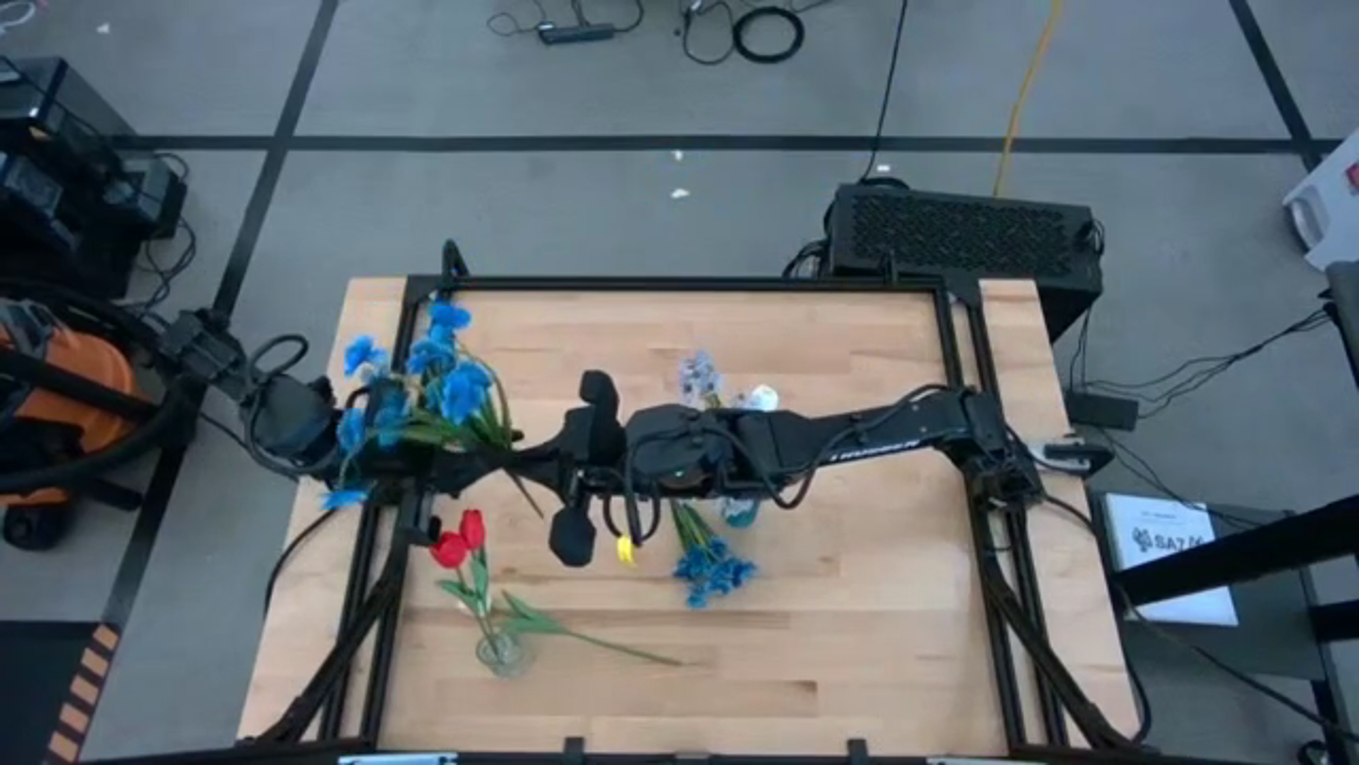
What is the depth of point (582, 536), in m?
0.599
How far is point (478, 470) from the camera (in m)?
0.638
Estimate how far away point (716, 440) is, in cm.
55.6
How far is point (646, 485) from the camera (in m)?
0.620
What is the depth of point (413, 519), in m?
0.580
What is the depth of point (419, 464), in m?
0.614
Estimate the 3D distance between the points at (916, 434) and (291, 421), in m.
0.545
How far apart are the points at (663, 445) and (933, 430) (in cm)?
26.4
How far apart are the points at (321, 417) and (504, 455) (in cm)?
15.9
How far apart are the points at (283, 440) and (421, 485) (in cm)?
11.8
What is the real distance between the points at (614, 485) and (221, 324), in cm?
53.0
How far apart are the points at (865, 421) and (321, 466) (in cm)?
51.1
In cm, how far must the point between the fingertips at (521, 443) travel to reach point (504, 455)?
2.1
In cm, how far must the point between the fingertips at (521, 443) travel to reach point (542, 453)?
2.6
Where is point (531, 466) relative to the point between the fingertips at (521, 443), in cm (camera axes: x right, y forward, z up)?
0.8, 1.0, -2.3
